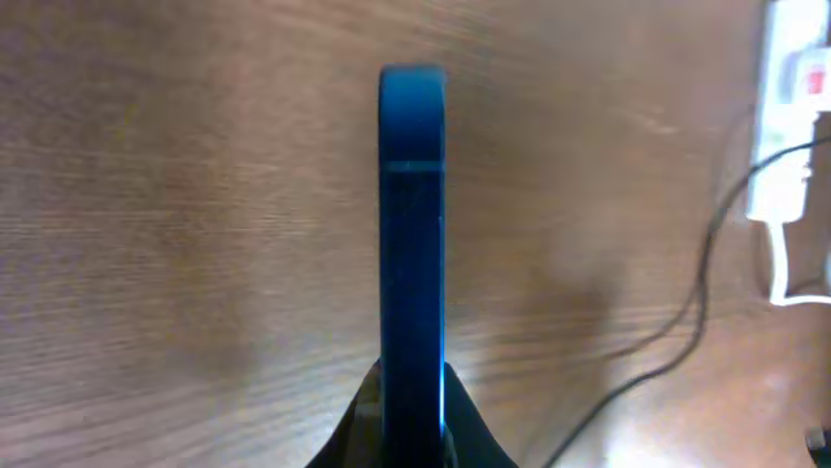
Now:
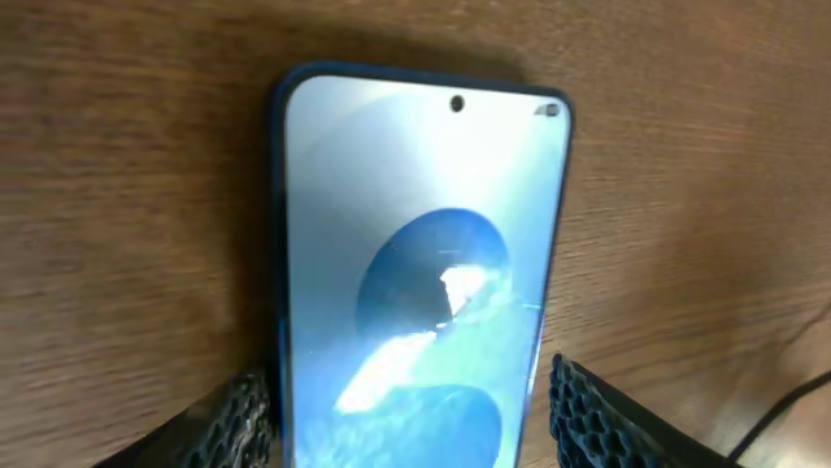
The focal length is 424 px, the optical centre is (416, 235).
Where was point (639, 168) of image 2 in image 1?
[463, 220]
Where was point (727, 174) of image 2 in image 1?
[536, 226]
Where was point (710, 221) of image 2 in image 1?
[529, 258]
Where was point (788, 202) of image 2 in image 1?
[594, 247]
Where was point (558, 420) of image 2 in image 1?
on the gripper
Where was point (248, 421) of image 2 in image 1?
on the gripper
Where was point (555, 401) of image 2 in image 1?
on the gripper
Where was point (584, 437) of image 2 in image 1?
on the gripper
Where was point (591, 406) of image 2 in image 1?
on the gripper
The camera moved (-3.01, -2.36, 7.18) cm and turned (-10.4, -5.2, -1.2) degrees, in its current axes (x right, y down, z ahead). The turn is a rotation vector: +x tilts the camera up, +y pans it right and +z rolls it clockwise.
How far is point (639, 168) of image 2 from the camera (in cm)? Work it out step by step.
Same point in image 1: (463, 220)
Lens distortion: small
Without the rotation = (463, 220) rotated by (10.4, 5.2, 1.2) degrees = (505, 142)
Shift in x = 505 - 639 = -134 px
Pixels from centre = 505 - 416 = 89 px
Depth = (focal length × move right - pixels from centre × move ahead) / shift = (424 × (-3.01) - 89 × 7.18) / (-134) = (-1276.24 - 639.02) / (-134) = -1915.26 / (-134) = 14.3 cm
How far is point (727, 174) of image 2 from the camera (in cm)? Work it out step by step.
Same point in image 1: (536, 226)
Lens distortion: small
Without the rotation = (536, 226) rotated by (10.4, 5.2, 1.2) degrees = (583, 149)
Shift in x = 583 - 727 = -144 px
Pixels from centre = 583 - 416 = 167 px
Depth = (focal length × move right - pixels from centre × move ahead) / shift = (424 × (-3.01) - 167 × 7.18) / (-144) = (-1276.24 - 1199.06) / (-144) = -2475.3 / (-144) = 17.2 cm
